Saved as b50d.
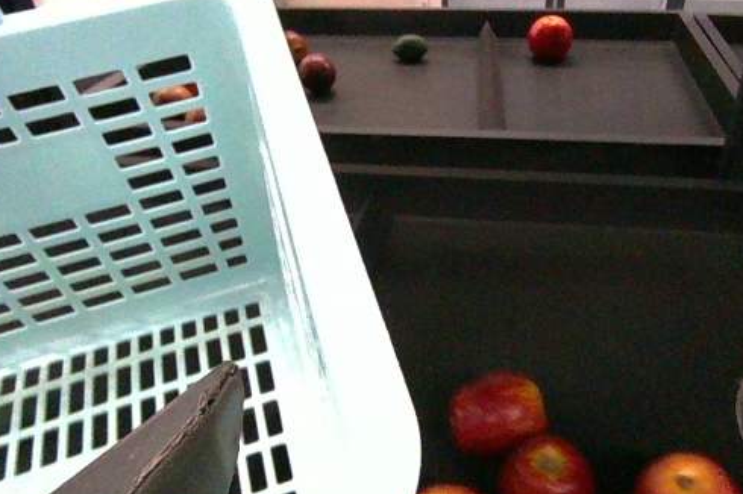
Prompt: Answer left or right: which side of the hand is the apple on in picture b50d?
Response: right

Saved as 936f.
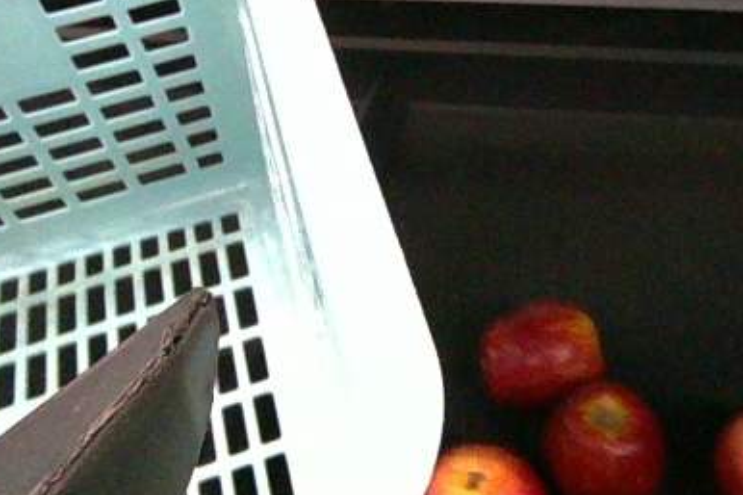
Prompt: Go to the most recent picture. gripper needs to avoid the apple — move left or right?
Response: left

